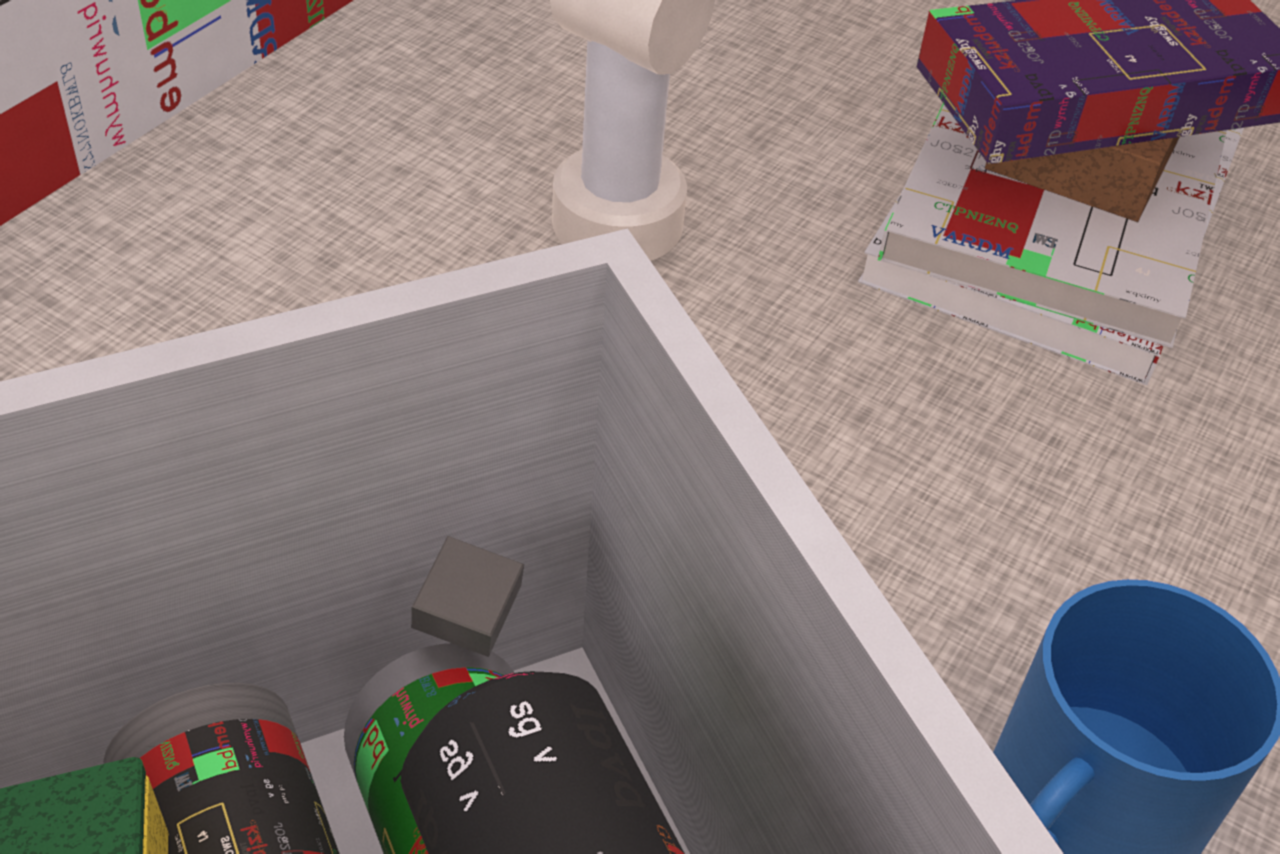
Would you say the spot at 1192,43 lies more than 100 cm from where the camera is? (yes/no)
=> No.
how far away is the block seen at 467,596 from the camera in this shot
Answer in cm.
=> 53.1
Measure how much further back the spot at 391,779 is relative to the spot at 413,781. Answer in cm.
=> 8.3
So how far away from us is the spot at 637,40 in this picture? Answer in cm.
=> 73.5
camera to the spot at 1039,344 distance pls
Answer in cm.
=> 81.9
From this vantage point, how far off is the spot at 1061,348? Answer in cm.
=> 81.6
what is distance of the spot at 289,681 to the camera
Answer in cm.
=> 58.9
